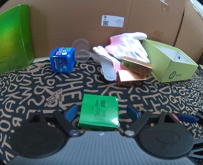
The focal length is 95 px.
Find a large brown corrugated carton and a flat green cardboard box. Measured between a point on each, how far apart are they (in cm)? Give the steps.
Large brown corrugated carton: pixel (76, 22), depth ≈ 25.8 cm
Flat green cardboard box: pixel (99, 112), depth ≈ 13.8 cm
Gap in the image plane ≈ 25.4 cm
Depth gap = 25.8 - 13.8 = 12.0 cm
Distance = sqrt(gap in the image plane^2 + depth gap^2) = sqrt(25.4^2 + 12.0^2) = 28.1 cm
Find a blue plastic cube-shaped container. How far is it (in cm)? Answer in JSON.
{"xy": [62, 60], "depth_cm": 21.3}
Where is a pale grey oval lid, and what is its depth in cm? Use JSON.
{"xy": [108, 71], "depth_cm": 22.4}
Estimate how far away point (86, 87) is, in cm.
21.5
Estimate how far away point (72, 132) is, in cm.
6.0
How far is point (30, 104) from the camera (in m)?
0.153
